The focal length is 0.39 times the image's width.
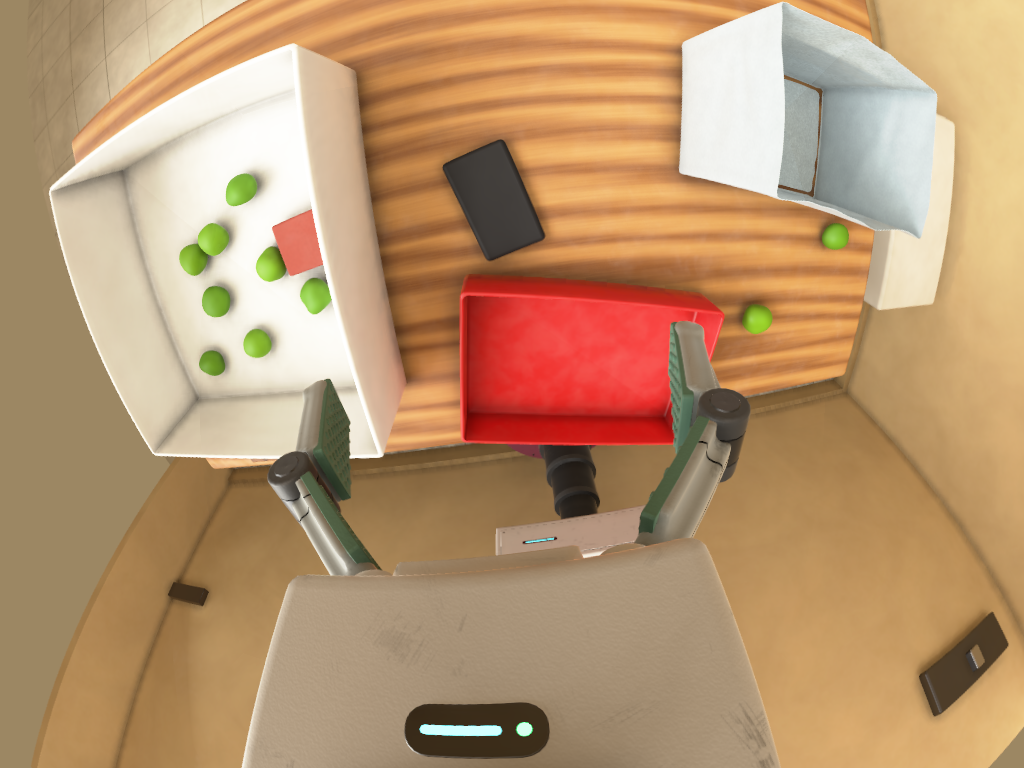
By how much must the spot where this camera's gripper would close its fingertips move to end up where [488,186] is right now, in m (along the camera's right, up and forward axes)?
(-0.029, 0.283, 0.372)

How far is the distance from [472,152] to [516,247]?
16.0 centimetres

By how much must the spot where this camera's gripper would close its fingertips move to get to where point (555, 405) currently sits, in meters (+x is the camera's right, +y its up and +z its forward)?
(0.089, -0.045, 0.606)

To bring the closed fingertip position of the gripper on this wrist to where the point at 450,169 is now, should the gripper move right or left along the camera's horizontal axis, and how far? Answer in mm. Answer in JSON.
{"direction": "left", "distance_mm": 84}

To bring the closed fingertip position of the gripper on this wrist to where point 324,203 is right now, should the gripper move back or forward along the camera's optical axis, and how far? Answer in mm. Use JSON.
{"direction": "forward", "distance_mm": 226}

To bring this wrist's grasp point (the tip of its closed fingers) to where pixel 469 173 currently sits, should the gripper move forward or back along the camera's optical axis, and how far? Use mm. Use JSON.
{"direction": "forward", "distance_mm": 360}

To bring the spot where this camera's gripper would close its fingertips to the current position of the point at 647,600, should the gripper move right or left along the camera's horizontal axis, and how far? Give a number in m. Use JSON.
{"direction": "right", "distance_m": 0.025}

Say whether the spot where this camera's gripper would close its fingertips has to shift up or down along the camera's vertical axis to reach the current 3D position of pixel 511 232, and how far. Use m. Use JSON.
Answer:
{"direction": "up", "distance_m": 0.224}

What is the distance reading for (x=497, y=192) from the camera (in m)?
0.536

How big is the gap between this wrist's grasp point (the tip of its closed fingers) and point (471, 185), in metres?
0.470

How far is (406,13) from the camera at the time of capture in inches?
15.12

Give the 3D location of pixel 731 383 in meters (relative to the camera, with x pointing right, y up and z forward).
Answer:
(0.466, 0.001, 0.759)

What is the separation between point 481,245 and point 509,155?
145 millimetres

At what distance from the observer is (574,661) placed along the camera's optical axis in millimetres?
44

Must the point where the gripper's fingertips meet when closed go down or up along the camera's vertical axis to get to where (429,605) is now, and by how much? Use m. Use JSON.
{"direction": "down", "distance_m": 0.038}

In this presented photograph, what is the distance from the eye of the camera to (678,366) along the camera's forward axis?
0.122 meters

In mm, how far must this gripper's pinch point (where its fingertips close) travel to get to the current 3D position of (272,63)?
462

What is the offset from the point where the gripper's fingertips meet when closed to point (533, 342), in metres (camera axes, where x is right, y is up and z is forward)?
(0.042, 0.068, 0.530)

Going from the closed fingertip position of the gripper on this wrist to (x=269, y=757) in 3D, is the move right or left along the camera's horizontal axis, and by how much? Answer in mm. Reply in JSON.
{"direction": "left", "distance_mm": 30}

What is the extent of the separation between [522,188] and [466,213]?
91 millimetres
